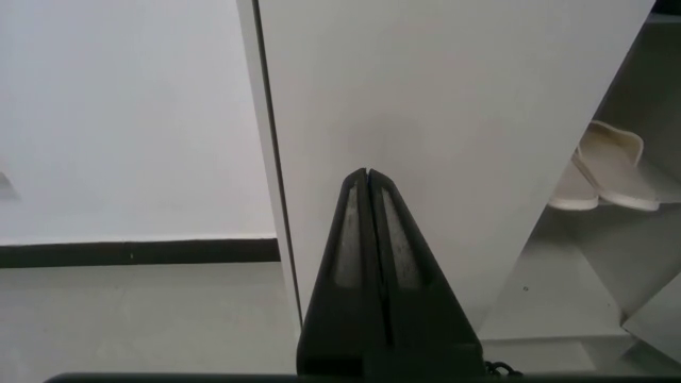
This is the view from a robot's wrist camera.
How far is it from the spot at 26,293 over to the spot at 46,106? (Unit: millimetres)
447 mm
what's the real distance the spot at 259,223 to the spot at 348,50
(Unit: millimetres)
556 mm
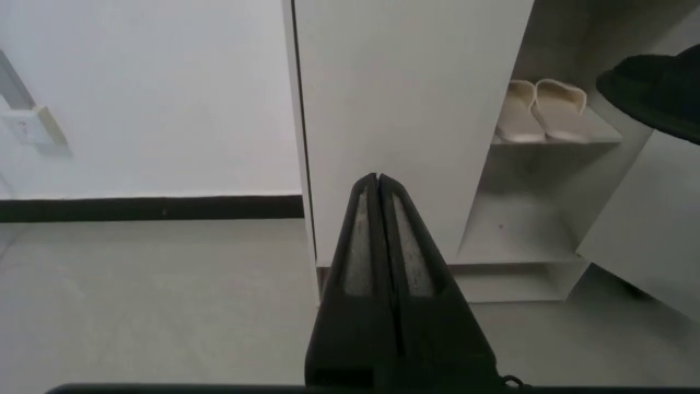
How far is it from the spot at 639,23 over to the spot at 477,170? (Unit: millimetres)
342 mm
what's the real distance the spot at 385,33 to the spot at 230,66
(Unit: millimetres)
415 mm
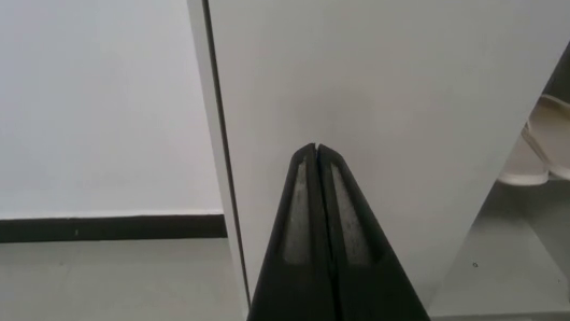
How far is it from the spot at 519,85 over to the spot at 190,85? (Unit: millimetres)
447 mm
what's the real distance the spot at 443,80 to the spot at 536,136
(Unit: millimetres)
278 mm
